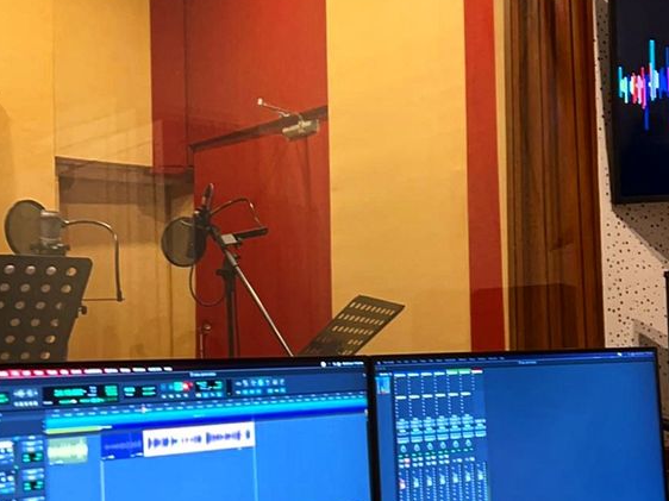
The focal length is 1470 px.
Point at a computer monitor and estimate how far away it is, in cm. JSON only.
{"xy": [516, 465], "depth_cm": 207.4}
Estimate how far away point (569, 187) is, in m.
2.81
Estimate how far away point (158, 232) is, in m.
2.48
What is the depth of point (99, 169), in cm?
251.7
